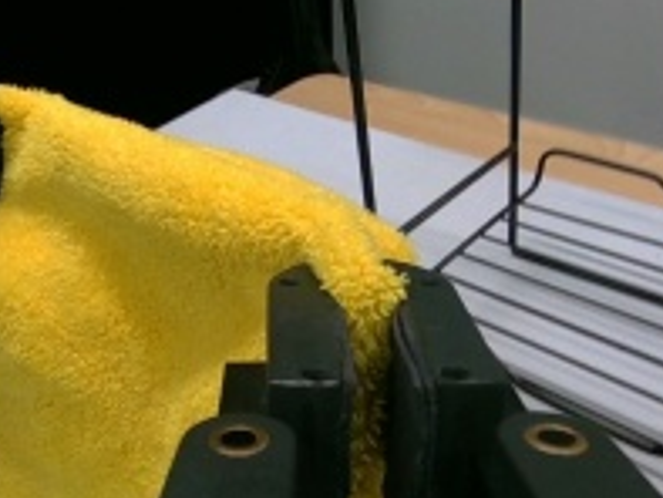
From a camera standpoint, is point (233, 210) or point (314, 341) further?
point (233, 210)

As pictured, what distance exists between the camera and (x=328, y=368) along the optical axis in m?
0.077

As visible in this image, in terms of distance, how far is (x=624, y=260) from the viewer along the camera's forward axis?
1.230 ft

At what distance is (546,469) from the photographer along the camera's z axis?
6.4 centimetres

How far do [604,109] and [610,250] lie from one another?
1.244 m

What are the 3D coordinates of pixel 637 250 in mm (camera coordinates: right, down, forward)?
(155, 1, 380)

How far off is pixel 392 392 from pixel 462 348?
13 millimetres

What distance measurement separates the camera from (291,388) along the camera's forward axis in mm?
74

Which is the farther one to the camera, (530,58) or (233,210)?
(530,58)

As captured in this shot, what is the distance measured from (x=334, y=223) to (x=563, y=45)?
1.531m

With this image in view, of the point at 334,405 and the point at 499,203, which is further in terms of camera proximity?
the point at 499,203

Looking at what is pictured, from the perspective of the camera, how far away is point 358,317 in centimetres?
9.7

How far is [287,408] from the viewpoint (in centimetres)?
7.4

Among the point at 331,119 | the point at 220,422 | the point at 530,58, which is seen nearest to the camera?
the point at 220,422

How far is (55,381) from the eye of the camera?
0.163 m

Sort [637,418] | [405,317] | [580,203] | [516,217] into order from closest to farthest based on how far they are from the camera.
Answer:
[405,317], [637,418], [516,217], [580,203]

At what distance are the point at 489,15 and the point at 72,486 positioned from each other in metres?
1.541

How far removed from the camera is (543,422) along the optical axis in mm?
72

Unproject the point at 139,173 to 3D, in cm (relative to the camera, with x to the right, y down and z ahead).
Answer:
(-4.0, -1.6, 15.1)

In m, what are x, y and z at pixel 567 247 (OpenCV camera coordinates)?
(0.123, 0.000, 0.389)

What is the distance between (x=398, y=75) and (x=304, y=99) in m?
1.219

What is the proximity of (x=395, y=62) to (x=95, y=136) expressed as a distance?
1.689 metres

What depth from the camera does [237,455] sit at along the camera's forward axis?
0.215 feet
